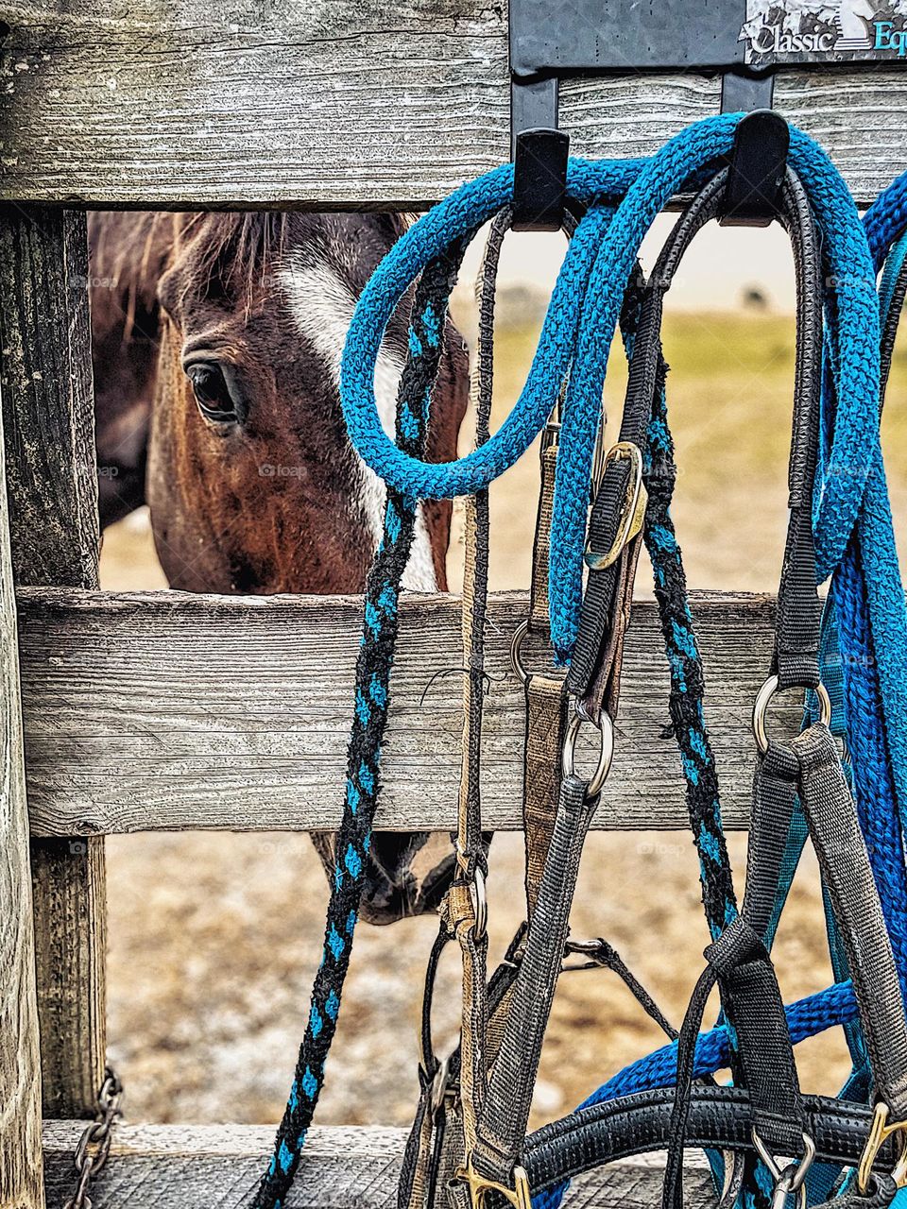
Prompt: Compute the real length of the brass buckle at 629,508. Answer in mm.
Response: roughly 75 mm

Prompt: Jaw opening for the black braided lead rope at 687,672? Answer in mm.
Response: roughly 19 mm

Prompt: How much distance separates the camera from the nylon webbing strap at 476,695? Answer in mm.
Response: roughly 991 mm

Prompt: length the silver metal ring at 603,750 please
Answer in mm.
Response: roughly 53 mm

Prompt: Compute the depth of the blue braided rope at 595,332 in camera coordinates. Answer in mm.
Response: roughly 882 mm

